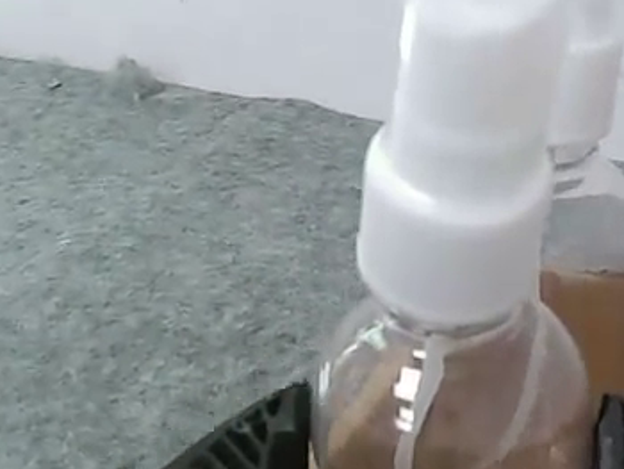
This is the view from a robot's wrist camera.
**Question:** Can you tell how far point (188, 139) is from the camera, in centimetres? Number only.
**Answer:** 40

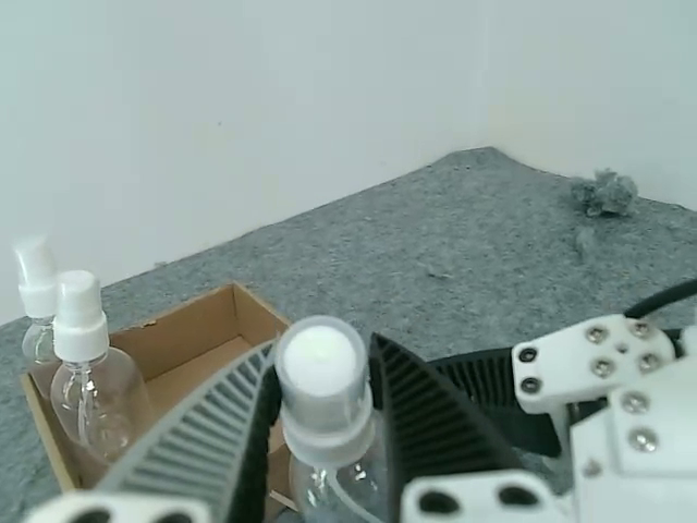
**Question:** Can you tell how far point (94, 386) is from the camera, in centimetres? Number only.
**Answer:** 24

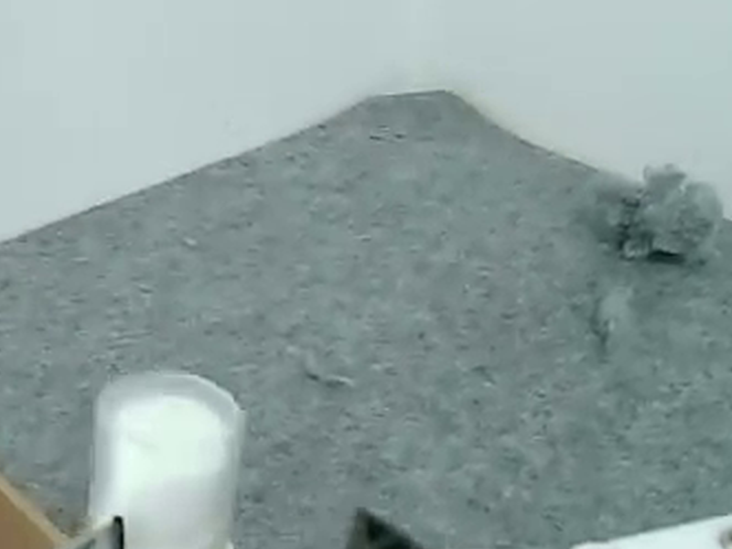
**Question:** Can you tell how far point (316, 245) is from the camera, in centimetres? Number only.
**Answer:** 61

